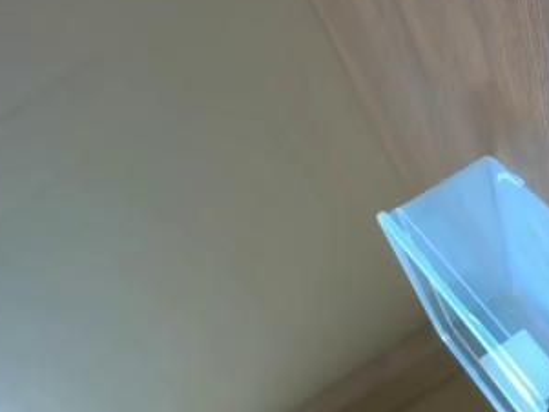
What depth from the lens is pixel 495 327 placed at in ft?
1.223

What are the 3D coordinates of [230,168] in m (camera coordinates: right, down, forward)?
(-0.055, -0.047, 0.735)

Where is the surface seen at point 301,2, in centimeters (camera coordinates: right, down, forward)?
(3.0, -22.6, 64.9)

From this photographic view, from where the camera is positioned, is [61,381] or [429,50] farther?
[61,381]

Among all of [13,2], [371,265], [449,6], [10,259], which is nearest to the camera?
[449,6]

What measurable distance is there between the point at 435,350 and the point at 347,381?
16.9 centimetres

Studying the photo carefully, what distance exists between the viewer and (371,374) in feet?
3.623

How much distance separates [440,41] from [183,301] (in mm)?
546

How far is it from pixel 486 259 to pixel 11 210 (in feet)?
1.627

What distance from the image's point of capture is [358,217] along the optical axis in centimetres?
87.6

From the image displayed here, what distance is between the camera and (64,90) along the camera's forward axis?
0.598m

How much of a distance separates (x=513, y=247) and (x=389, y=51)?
20.5cm

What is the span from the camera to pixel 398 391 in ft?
3.598

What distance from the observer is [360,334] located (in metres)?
1.029

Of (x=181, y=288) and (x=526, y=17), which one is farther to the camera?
(x=181, y=288)

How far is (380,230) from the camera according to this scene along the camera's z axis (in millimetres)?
912

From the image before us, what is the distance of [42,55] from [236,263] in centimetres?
38.6

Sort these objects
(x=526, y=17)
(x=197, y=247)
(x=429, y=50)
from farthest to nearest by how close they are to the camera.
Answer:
(x=197, y=247), (x=429, y=50), (x=526, y=17)

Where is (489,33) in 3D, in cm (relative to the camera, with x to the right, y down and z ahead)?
(12.1, -9.7, 33.1)

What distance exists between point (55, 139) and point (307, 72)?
0.976ft

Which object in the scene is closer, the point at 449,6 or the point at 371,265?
the point at 449,6

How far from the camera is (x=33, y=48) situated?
56.3cm

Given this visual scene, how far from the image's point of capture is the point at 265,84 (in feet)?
2.260
